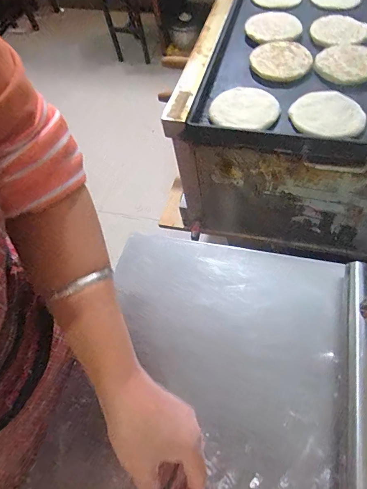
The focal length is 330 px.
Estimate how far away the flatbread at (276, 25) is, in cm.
75.9
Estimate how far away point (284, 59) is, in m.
0.678
